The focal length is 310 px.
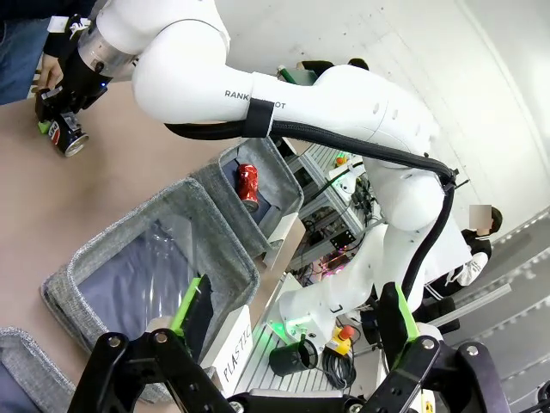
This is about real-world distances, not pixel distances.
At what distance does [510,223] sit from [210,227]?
11.918ft

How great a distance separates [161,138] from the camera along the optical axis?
0.649 metres

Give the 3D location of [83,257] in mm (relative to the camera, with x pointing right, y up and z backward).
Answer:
(-229, -56, -322)

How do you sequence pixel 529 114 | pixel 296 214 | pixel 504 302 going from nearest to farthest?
1. pixel 296 214
2. pixel 529 114
3. pixel 504 302

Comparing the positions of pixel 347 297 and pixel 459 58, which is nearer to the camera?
pixel 347 297

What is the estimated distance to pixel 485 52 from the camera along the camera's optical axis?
7.280ft

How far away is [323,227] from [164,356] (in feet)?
6.892

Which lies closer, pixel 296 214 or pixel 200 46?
pixel 200 46

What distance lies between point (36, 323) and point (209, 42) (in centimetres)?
39.1

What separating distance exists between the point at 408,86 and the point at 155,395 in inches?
123.77

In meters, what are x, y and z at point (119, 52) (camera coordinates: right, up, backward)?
(-0.191, 0.195, -0.317)

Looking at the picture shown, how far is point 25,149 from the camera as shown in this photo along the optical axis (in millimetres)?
375

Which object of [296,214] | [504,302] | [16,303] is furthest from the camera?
[504,302]

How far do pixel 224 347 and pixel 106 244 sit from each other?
0.219m

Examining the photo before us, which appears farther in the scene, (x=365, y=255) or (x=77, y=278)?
(x=365, y=255)

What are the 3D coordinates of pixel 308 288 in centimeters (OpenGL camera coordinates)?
(9.8, -22.2, -87.2)

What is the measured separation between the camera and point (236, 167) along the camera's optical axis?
81.2 centimetres

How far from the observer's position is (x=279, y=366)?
74.8 centimetres

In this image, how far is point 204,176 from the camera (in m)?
0.590

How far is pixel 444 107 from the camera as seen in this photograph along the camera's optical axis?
2.641 meters

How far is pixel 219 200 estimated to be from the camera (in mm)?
591

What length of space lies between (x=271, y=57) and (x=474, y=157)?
2.381m

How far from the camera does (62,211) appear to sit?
15.49 inches
